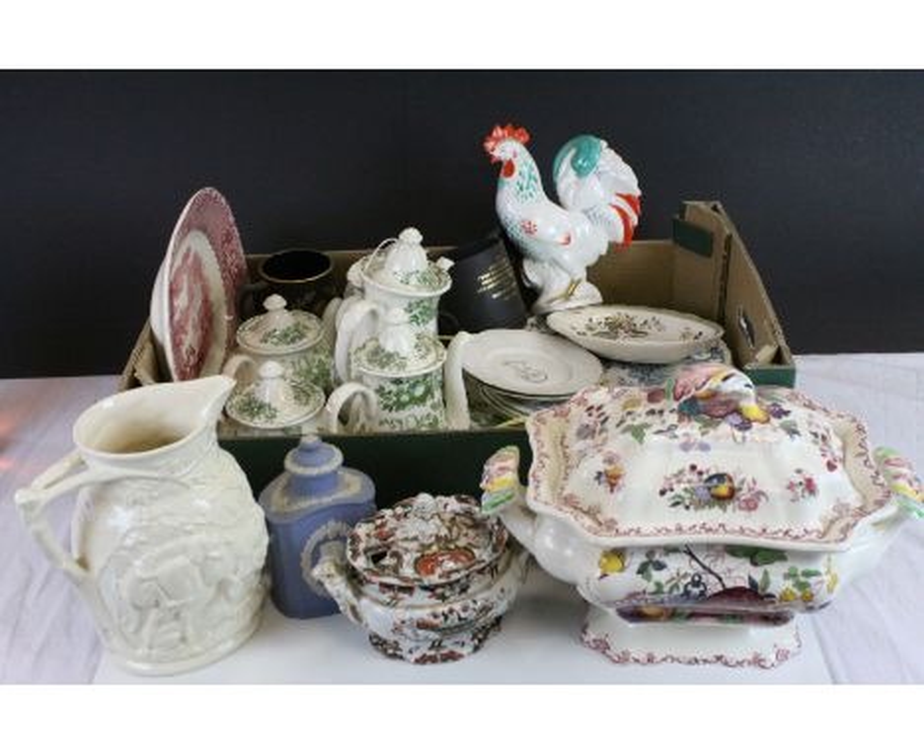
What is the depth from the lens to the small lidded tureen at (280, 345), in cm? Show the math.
Opposite edges: (235, 342), (332, 342)
True span across the view ≈ 11.2 cm
Apparent span = 332 - 235 = 97 px
Focal length ≈ 1110 px
Depth = focal length * true span / apparent span = 1110 * 11.2 / 97 = 128.2 cm
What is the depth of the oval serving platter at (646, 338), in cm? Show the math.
Opposite edges: (546, 322), (723, 340)
True span across the view ≈ 23.3 cm
Apparent span = sqrt((723 - 546)^2 + (340 - 322)^2) = 178 px
Depth = focal length * true span / apparent span = 1110 * 23.3 / 178 = 145.3 cm
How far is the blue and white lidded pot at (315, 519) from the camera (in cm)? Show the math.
Opposite edges: (338, 447), (279, 611)
True span across the view ≈ 16.5 cm
Apparent span = sqrt((338 - 279)^2 + (611 - 447)^2) = 174 px
Depth = focal length * true span / apparent span = 1110 * 16.5 / 174 = 105.3 cm
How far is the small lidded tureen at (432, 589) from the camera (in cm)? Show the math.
Opposite edges: (364, 518), (482, 646)
True span across the view ≈ 15.7 cm
Apparent span = sqrt((482 - 364)^2 + (646 - 518)^2) = 174 px
Depth = focal length * true span / apparent span = 1110 * 15.7 / 174 = 100.2 cm
